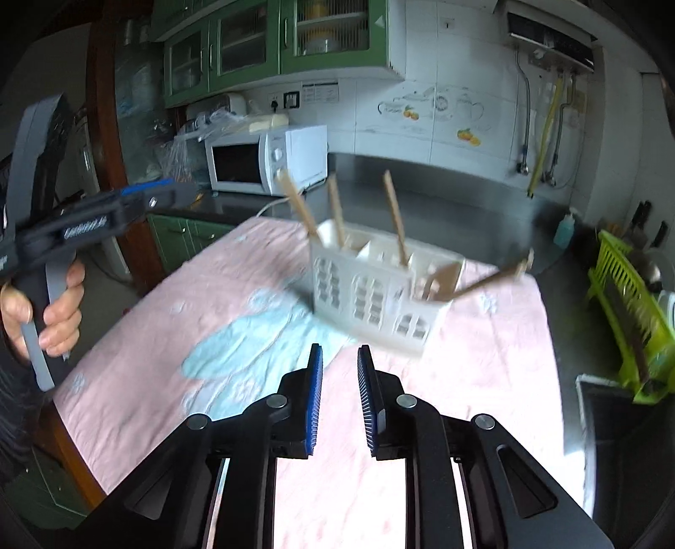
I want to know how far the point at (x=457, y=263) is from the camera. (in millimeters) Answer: 289 mm from the camera.
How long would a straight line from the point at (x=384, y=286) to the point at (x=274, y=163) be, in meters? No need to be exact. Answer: About 0.71 m.
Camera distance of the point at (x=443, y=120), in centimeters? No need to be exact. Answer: It's about 80 cm away.
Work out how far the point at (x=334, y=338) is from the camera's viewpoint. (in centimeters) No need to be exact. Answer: The camera is 38 cm from the point at (x=334, y=338).
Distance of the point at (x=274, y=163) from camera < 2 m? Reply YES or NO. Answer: YES
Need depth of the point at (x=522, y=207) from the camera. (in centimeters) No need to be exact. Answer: Its depth is about 83 cm.
